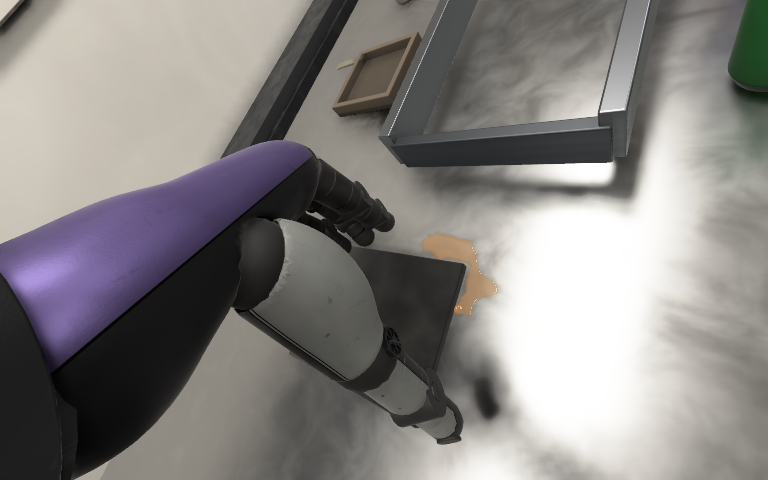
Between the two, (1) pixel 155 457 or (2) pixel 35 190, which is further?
(2) pixel 35 190

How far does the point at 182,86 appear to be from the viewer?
0.733 m

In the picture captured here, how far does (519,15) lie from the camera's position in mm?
449

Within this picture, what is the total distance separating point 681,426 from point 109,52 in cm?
99.3

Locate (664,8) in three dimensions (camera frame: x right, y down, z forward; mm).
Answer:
(293, -242, 328)

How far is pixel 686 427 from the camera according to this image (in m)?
0.197

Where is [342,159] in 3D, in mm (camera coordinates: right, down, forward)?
(-72, -140, 546)

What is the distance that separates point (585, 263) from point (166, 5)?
94.5cm

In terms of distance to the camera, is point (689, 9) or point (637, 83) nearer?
point (637, 83)

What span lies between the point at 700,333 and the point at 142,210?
1.041 ft

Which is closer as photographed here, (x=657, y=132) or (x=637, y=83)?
(x=637, y=83)

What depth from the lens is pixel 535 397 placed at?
24.7 cm

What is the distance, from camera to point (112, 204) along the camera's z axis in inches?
3.69

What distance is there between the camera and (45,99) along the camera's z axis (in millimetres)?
577

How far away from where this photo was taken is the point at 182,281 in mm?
90

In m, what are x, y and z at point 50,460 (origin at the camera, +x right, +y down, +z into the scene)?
(-0.068, 0.045, 0.064)

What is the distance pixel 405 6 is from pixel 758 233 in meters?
0.693

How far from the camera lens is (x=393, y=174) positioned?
45.5cm

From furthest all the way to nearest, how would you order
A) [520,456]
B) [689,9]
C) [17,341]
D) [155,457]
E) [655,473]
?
[155,457], [689,9], [520,456], [655,473], [17,341]

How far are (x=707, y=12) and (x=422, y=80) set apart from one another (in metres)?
0.279

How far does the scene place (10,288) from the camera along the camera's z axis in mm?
65

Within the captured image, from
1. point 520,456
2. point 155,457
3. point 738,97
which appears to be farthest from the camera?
point 155,457

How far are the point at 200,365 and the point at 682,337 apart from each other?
611 millimetres
